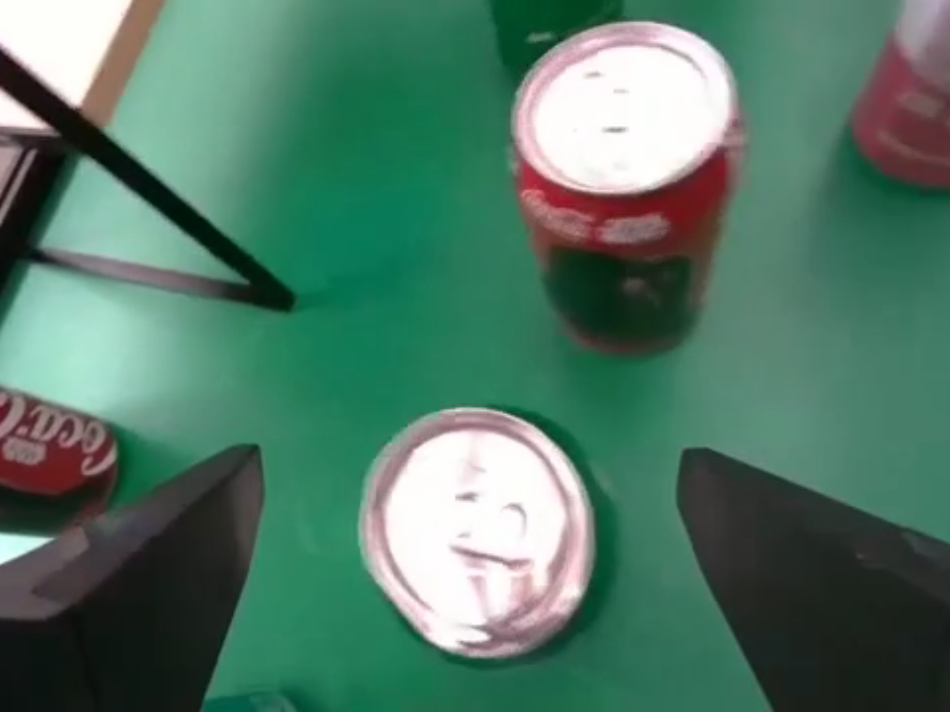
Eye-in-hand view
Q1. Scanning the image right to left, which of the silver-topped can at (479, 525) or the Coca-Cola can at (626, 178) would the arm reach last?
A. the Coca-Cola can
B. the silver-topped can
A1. B

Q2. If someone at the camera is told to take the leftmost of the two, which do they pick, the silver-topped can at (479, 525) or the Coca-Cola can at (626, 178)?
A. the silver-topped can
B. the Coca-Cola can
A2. A

